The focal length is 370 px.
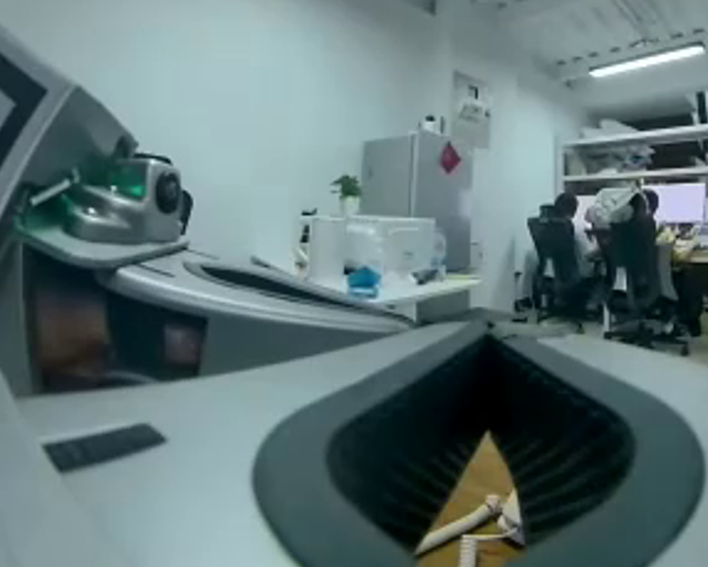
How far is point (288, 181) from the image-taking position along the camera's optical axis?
7.427ft

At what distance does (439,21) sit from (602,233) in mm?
2110

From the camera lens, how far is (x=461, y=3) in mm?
2353

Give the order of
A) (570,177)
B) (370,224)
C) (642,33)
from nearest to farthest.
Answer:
(370,224) < (642,33) < (570,177)

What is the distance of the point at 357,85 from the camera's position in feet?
7.619

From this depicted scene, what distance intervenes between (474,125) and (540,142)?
51.23 inches

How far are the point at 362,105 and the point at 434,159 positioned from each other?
28.92 inches

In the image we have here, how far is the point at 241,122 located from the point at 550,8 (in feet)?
8.012

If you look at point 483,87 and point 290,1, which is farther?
point 483,87

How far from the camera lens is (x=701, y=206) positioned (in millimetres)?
2098

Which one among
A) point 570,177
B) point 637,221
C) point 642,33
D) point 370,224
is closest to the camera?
point 370,224

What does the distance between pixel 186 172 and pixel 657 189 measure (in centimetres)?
349.6

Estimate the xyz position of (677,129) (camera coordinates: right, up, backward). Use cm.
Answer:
(295.9, 123.7, -238.6)

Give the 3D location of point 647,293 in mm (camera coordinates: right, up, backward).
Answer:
(1735, -193, -1891)

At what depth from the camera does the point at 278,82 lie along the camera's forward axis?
6.886ft

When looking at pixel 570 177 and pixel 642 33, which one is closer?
pixel 642 33

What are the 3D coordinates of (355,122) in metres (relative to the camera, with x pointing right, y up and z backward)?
(-0.034, 1.042, -2.374)

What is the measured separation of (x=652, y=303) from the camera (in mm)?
1883

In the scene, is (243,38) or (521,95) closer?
(243,38)

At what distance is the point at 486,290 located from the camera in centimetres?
303.6

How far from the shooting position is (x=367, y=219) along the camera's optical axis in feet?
5.326

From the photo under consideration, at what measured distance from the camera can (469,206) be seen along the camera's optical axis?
7.278 feet

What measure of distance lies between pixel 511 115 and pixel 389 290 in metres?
2.401
